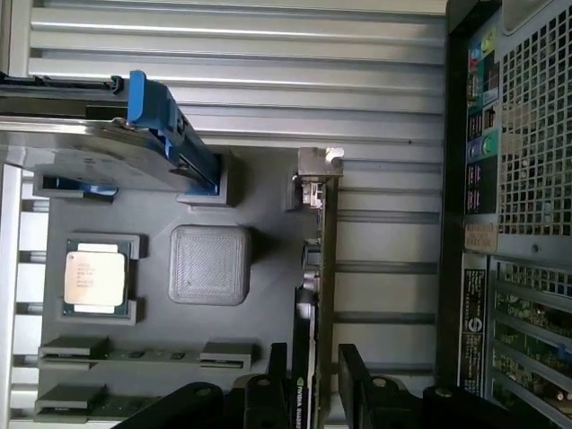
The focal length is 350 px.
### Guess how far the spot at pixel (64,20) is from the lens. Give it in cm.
28.0

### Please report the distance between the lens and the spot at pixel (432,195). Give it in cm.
27.9

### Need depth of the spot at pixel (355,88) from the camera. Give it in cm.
28.2

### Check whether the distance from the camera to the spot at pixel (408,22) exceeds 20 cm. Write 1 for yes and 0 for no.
1

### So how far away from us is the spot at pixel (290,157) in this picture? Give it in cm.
27.3

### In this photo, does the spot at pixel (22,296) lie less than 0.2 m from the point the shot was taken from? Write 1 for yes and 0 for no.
0

